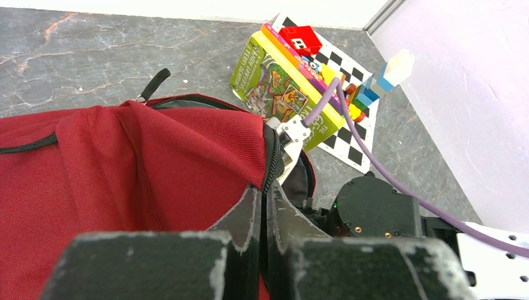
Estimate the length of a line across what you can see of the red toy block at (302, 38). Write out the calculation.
Real size ≈ 9.0 cm
Edge pixels: (291, 27), (316, 53)
Size in the image = √((316 - 291)² + (53 - 27)²) = 36 px
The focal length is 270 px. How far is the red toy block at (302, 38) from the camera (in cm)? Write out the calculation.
Depth = focal length · real size / size in the image = 270 · 9.0 / 36 = 67.5 cm
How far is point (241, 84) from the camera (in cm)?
49.3
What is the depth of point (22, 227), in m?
0.218
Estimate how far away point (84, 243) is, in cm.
3.3
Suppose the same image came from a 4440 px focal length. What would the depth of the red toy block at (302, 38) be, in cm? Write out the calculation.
Depth = focal length · real size / size in the image = 4440 · 9.0 / 36 = 1110.0 cm
